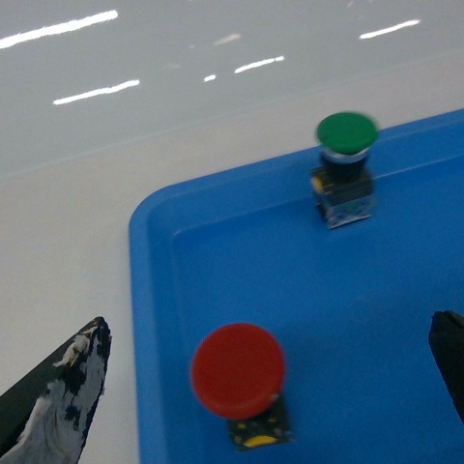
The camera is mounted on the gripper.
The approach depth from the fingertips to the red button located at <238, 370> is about 0.04 m.
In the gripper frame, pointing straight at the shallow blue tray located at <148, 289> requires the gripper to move down.
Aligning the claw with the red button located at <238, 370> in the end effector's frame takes 0.01 m to the left and 0.06 m down.
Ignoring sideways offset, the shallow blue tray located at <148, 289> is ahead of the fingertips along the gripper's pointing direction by 0.13 m.
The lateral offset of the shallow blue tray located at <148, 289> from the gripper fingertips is 0.07 m to the left.
